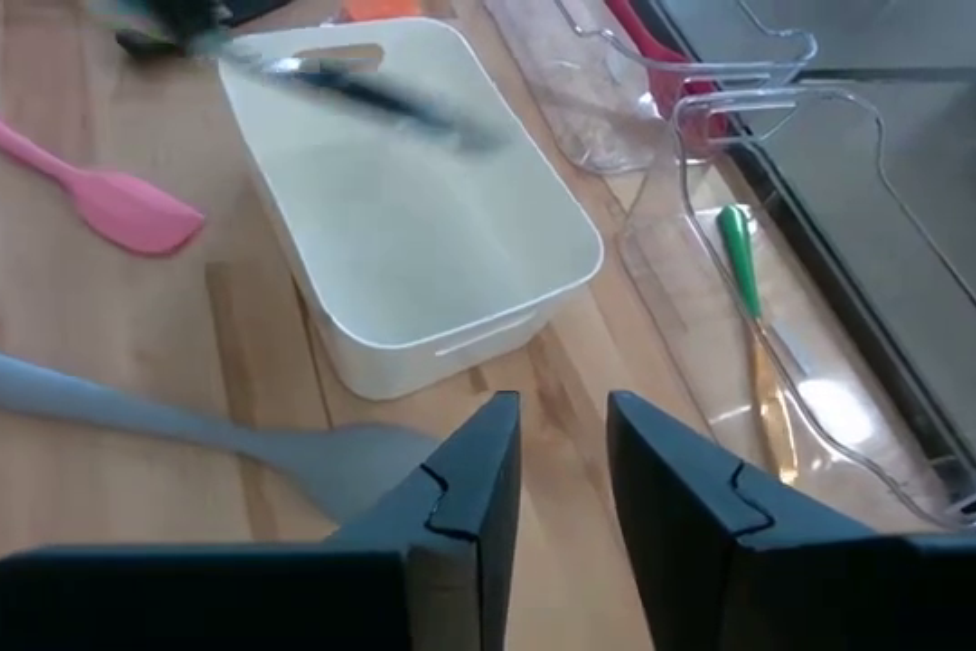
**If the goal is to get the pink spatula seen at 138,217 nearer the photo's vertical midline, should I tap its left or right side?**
left

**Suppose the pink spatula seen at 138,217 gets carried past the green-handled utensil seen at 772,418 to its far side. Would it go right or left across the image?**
right

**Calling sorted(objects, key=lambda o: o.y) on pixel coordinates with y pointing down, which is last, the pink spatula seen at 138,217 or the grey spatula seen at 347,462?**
the grey spatula

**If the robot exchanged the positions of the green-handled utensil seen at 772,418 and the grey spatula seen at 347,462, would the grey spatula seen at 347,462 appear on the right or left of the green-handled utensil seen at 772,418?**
right

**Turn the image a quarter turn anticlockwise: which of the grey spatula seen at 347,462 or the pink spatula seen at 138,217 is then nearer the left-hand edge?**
the pink spatula

